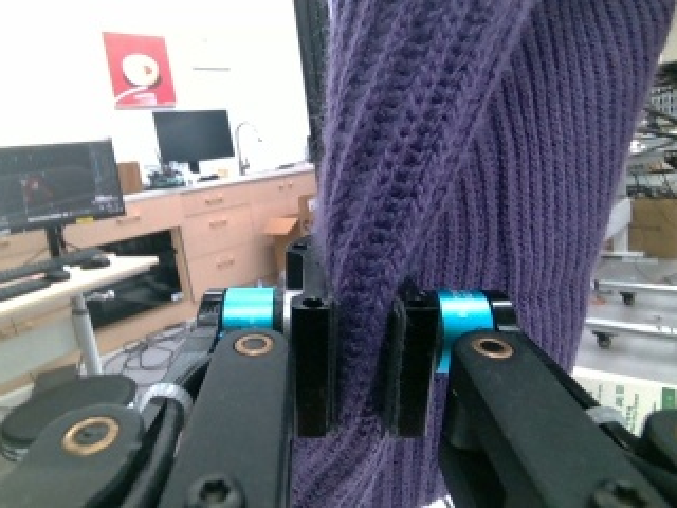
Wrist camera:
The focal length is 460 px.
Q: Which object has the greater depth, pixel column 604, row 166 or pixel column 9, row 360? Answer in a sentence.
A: Pixel column 9, row 360 is the farther one.
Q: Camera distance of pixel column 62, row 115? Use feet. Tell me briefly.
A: About 9.3 ft.
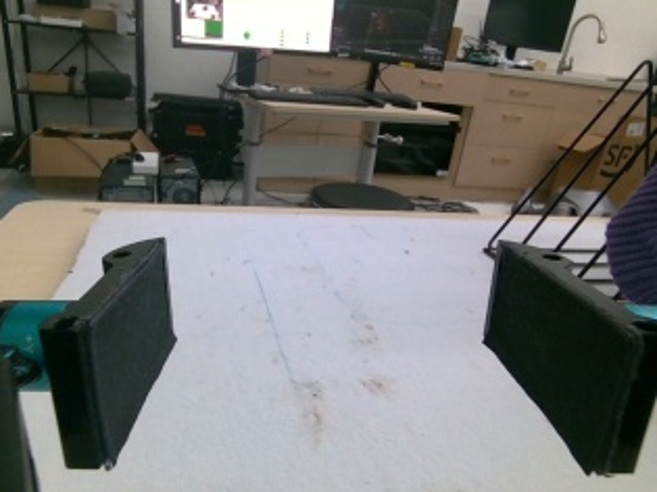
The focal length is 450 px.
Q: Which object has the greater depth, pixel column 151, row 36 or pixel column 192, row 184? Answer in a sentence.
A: Pixel column 151, row 36 is the farther one.
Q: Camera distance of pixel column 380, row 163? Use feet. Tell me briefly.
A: About 9.9 ft.
